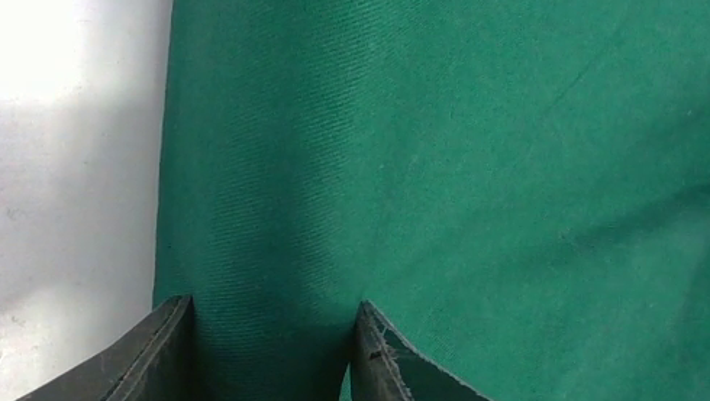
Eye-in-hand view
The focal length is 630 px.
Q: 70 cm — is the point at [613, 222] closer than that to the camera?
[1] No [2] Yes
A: 2
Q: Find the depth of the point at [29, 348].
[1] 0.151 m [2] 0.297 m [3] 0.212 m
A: 1
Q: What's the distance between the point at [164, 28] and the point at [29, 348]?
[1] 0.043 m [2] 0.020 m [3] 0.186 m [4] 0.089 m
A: 4
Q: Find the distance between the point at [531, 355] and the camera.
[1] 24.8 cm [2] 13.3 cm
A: 1
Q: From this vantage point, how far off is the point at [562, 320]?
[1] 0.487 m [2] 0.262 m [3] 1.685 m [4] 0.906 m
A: 2
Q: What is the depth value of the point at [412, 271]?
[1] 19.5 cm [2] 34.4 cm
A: 1
